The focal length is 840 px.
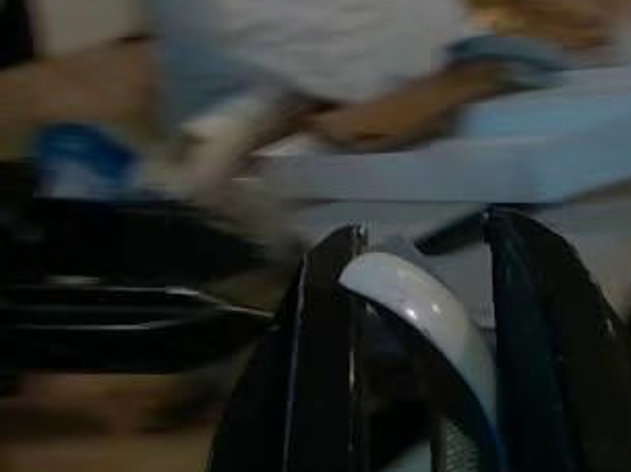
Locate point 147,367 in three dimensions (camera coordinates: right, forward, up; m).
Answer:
(-0.043, 0.226, -0.033)

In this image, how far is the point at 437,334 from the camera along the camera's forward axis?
8.9 centimetres

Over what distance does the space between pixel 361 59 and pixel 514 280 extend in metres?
0.266

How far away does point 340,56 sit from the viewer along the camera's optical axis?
13.44 inches

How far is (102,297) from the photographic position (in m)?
0.216

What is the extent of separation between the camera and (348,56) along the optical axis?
0.342 meters

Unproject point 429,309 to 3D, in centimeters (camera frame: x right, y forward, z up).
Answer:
(1.2, 9.0, -0.8)

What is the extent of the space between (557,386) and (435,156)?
0.170 meters

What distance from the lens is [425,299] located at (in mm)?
91

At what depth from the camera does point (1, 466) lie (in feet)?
0.921

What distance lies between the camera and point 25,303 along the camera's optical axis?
212 millimetres

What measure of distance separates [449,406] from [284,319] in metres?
0.019

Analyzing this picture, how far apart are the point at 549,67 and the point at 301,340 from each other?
224 mm

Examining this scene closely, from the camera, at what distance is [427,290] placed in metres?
0.092

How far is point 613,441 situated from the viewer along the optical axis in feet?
0.234

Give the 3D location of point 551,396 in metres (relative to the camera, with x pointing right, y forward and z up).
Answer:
(0.021, 0.076, -0.014)
